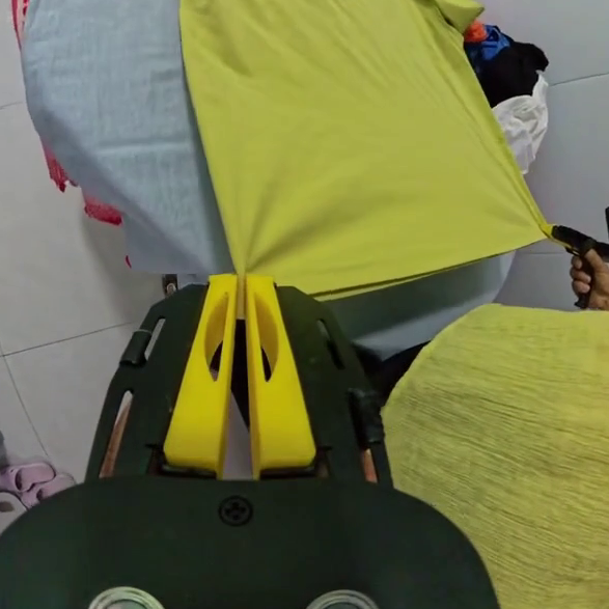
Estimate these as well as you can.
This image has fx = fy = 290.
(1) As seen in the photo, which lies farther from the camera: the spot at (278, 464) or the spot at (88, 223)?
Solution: spot at (88, 223)
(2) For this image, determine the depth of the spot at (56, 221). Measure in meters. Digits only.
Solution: 0.776
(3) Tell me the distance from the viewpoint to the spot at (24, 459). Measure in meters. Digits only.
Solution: 0.795
